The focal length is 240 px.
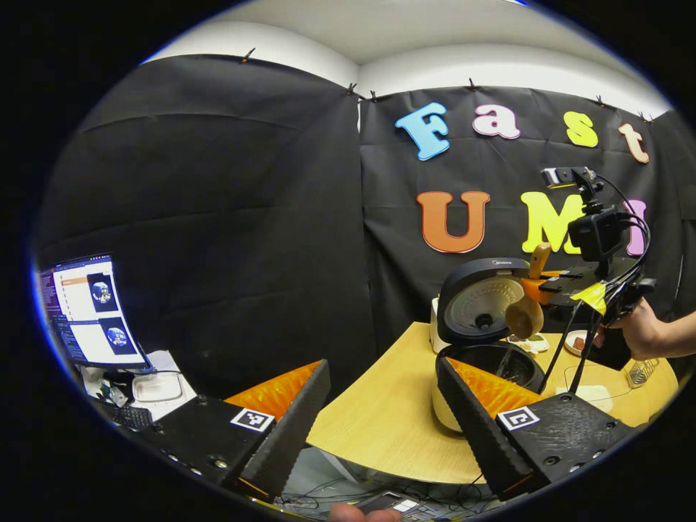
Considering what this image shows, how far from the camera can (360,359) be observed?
3.516 ft

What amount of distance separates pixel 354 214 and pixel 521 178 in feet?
2.483

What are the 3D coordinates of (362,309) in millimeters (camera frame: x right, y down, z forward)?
(66, 259, 1073)

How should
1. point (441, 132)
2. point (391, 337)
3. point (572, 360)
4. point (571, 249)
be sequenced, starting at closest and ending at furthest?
1. point (572, 360)
2. point (571, 249)
3. point (441, 132)
4. point (391, 337)

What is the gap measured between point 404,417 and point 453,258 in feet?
2.418

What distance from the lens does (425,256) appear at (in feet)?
3.154

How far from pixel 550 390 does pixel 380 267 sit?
0.898 m

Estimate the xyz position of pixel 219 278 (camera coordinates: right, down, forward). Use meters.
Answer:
(-0.410, 0.061, 0.649)

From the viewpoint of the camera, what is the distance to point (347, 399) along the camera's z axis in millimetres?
476

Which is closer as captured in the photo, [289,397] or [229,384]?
[289,397]

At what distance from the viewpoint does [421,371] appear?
572 mm

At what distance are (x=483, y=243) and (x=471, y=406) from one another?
3.023ft

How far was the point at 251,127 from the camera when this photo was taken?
2.022ft

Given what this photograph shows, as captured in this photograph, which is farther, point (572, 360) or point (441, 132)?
point (441, 132)

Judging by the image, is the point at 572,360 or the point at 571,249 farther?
the point at 571,249

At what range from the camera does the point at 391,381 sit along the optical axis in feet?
1.772

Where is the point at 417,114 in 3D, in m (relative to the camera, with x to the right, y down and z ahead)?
(0.291, -0.803, 0.861)

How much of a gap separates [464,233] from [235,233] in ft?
2.844

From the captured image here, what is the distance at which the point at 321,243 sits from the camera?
0.904 m

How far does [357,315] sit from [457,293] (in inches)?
28.50

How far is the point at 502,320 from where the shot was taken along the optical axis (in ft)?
1.340

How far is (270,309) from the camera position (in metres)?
0.775

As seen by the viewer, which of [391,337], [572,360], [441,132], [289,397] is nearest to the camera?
[289,397]
